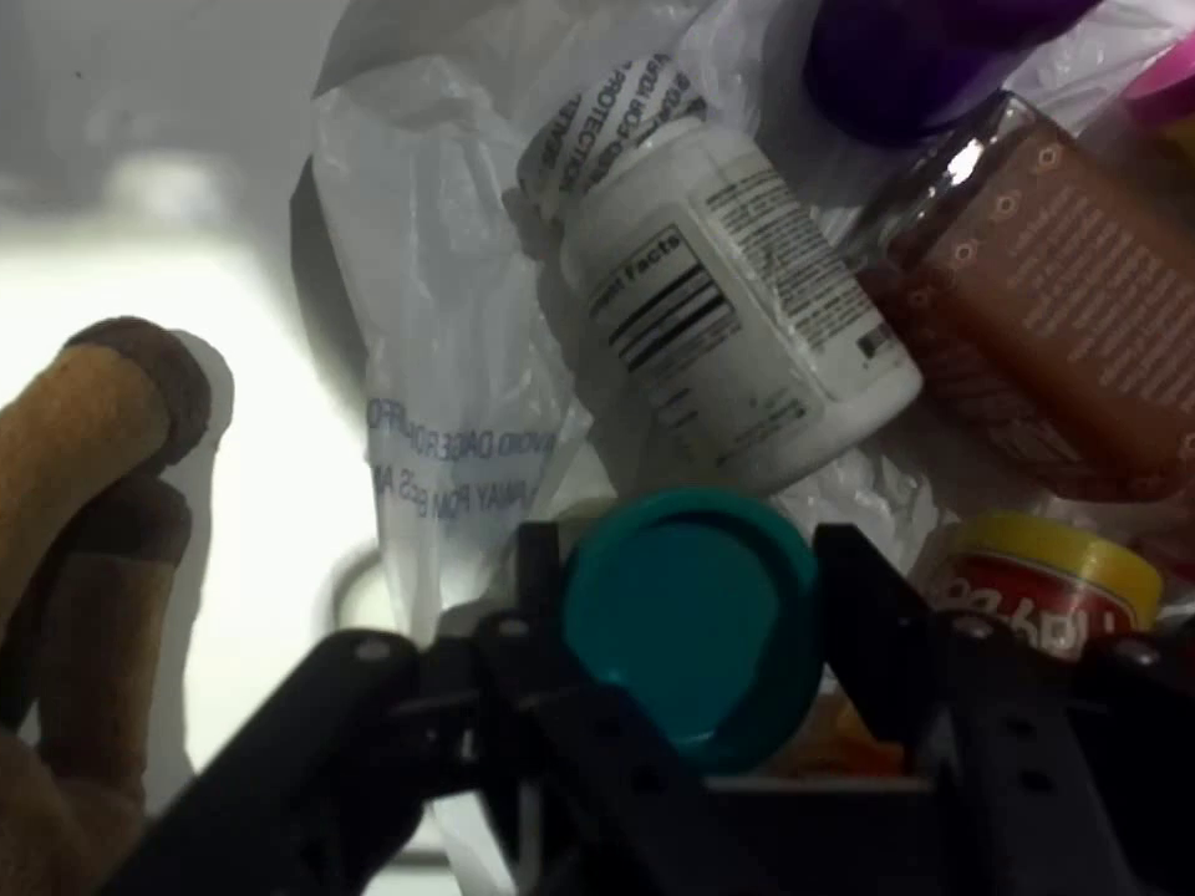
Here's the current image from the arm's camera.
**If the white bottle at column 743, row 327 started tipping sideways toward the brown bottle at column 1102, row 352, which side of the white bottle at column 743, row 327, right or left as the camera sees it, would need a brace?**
right

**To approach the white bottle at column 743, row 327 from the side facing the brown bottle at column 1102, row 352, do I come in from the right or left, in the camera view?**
right

